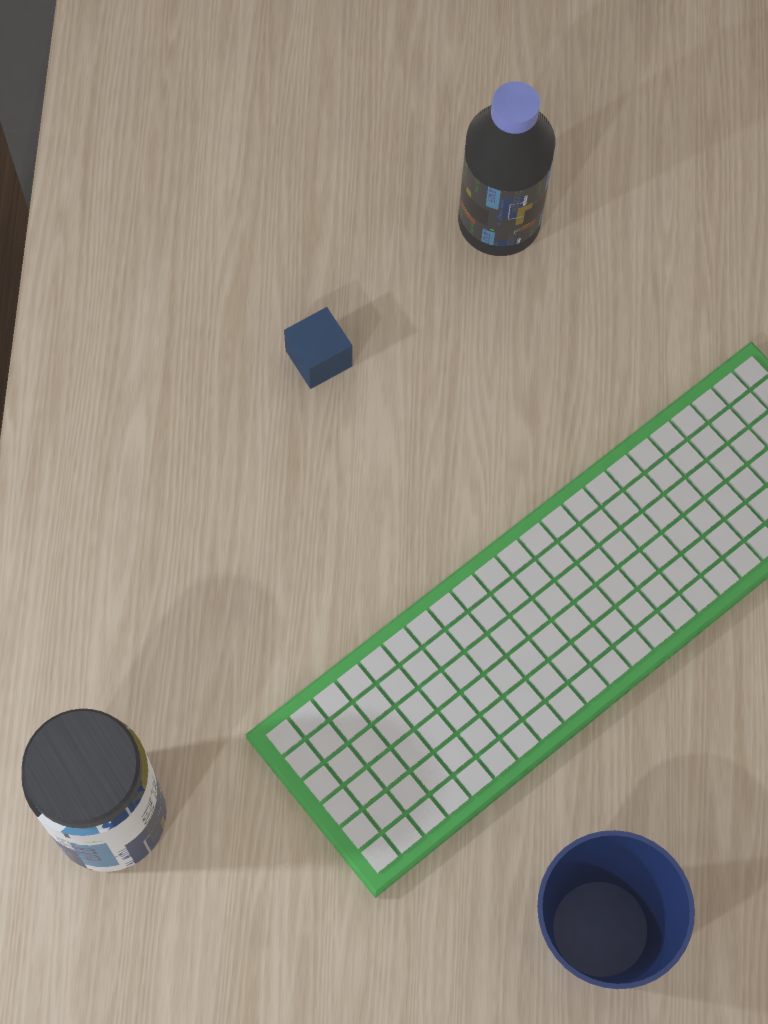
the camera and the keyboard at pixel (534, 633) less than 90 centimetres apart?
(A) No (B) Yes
(A) No
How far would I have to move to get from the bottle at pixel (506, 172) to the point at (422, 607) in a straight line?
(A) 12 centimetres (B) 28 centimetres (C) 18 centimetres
(B) 28 centimetres
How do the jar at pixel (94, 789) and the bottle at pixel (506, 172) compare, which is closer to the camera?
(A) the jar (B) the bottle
(A) the jar
